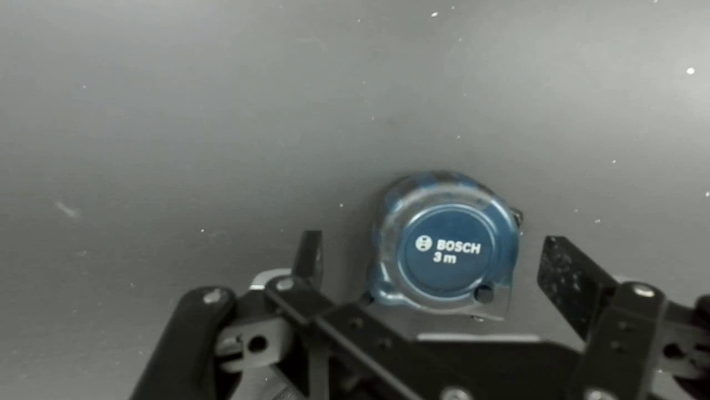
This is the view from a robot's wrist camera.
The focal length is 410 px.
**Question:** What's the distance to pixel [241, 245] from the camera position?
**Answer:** Close to 198 mm.

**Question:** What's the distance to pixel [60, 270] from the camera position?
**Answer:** Close to 199 mm.

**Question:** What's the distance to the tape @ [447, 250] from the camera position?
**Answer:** Close to 166 mm.

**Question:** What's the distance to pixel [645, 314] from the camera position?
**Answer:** Close to 103 mm.

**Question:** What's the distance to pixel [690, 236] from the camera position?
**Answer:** Close to 203 mm.

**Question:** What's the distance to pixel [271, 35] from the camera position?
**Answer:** Close to 182 mm.

